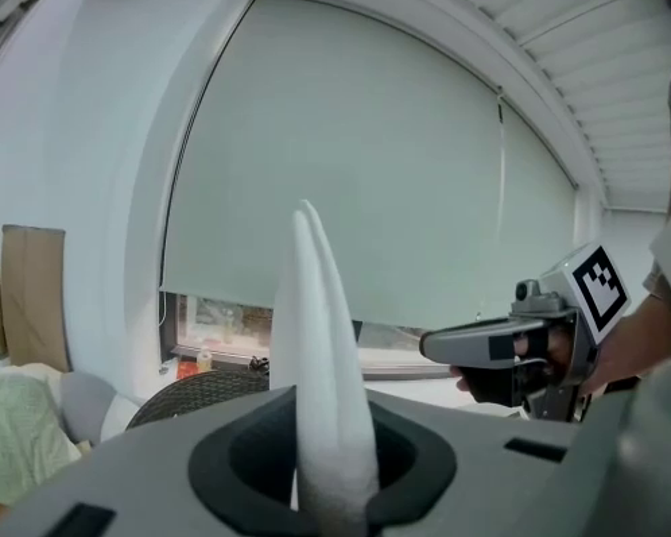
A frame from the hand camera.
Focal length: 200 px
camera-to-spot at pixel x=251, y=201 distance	78.2 cm
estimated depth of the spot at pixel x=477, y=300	118.0 cm
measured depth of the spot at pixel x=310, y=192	84.1 cm
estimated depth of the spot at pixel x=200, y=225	73.3 cm
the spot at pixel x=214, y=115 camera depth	69.9 cm
